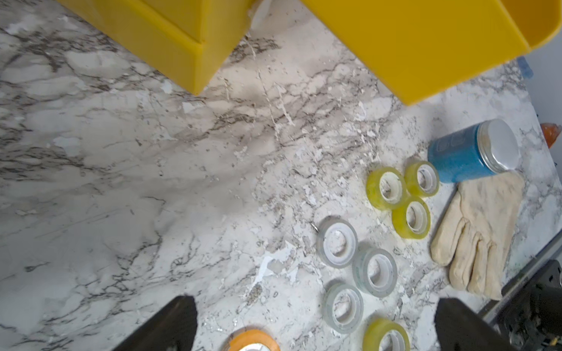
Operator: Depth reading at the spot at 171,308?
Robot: 9.3 cm.
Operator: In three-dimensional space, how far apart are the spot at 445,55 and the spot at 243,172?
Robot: 19.0 cm.
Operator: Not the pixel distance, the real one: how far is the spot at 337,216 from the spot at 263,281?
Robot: 9.8 cm.
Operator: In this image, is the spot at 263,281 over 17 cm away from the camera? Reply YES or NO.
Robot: YES.
